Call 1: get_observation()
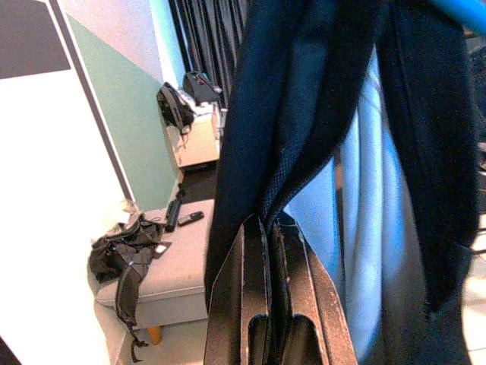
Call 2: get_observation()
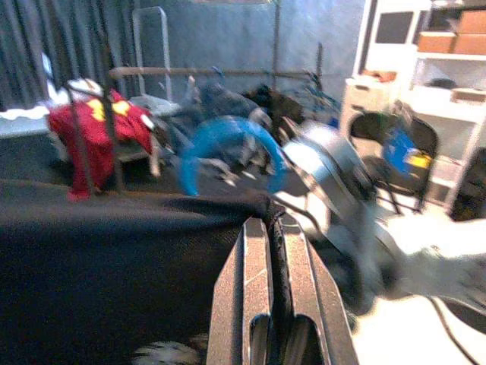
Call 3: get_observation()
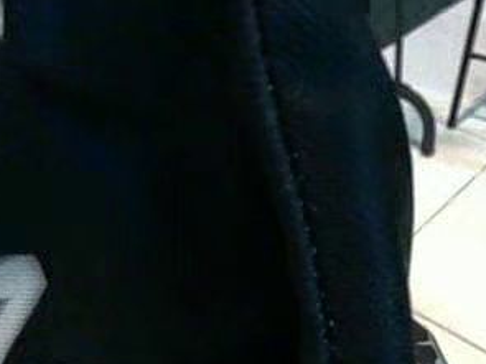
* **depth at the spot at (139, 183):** 92 mm
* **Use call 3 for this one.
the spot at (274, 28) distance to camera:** 66 mm
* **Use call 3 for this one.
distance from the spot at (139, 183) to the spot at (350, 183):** 37 mm
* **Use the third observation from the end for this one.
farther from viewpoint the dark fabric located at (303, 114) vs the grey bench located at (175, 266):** The grey bench
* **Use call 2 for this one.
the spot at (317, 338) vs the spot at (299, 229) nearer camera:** The spot at (317, 338)
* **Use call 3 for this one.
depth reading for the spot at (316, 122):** 65 mm
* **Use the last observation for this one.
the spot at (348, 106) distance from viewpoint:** 66 mm
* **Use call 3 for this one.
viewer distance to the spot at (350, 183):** 63 mm
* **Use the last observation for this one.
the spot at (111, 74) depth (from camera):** 90 mm
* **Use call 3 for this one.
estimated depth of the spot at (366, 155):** 65 mm
